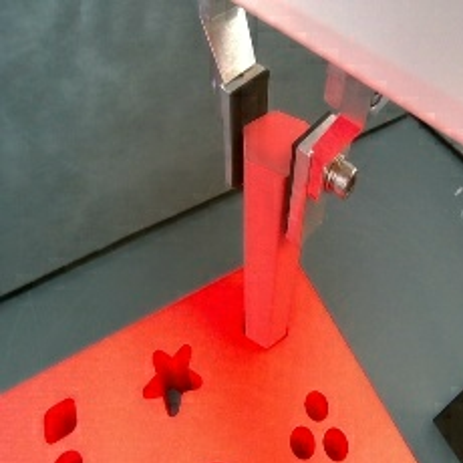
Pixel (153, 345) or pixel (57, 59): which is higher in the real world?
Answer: It's pixel (57, 59).
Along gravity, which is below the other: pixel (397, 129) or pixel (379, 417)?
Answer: Pixel (397, 129) is lower.
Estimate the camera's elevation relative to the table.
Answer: The camera is at 24.4 cm.
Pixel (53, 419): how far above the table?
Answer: It's 4.3 cm up.
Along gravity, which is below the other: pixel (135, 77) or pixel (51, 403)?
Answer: It's pixel (51, 403).
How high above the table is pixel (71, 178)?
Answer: Its height is 5.1 cm.
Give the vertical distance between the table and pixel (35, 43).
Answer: Its height is 12.0 cm.
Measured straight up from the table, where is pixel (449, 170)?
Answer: It's 0.0 cm up.
